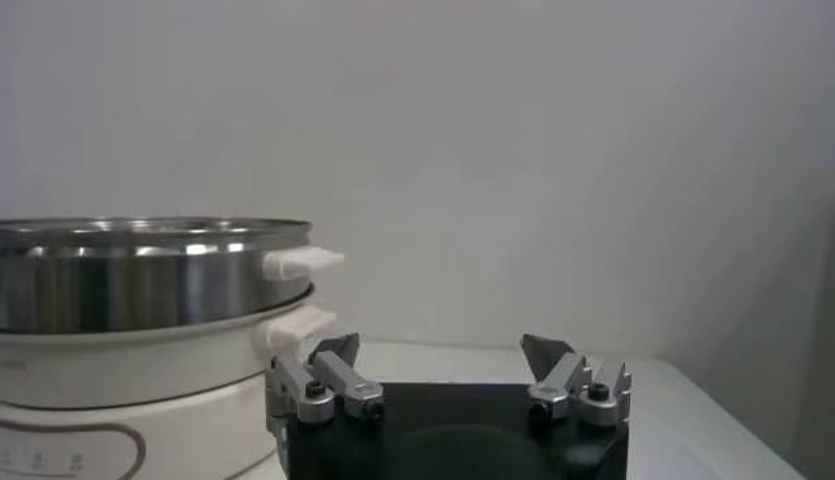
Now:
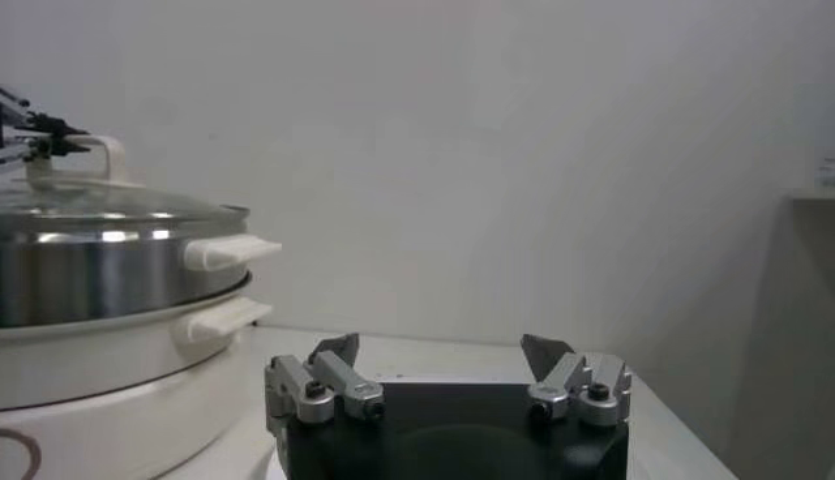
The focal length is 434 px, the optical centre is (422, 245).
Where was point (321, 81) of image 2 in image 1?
[366, 99]
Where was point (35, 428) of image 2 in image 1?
[141, 424]
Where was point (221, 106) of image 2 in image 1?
[272, 126]
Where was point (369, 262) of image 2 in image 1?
[415, 272]
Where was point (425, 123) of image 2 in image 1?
[468, 135]
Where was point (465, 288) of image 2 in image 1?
[510, 296]
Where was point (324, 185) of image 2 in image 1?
[370, 199]
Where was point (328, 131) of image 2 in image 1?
[373, 146]
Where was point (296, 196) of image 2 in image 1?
[344, 209]
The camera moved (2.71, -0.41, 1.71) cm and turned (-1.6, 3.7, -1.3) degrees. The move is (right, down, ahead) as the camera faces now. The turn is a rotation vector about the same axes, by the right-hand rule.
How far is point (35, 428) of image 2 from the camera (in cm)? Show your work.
Same point in image 1: (141, 424)
Lens distortion: small
Corrected for the turn = (141, 424) rotated by (1.6, -3.7, 1.3) degrees = (99, 411)
Disparity in x = 99 - 35 = 64 px
Pixels from centre = 99 - 422 = -323 px
Depth = (focal length × move right - pixels from centre × move ahead) / disparity = (434 × 2.71 - (-323) × 1.71) / 64 = (1176.14 - (-552.33)) / 64 = 1728.47 / 64 = 27.0 cm
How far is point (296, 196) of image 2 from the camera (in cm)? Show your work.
Same point in image 1: (344, 209)
Lens distortion: small
Corrected for the turn = (344, 209) rotated by (1.6, -3.7, 1.3) degrees = (315, 194)
Disparity in x = 315 - 296 = 19 px
Pixels from centre = 315 - 422 = -107 px
Depth = (focal length × move right - pixels from centre × move ahead) / disparity = (434 × 2.71 - (-107) × 1.71) / 19 = (1176.14 - (-182.97)) / 19 = 1359.11 / 19 = 71.5 cm
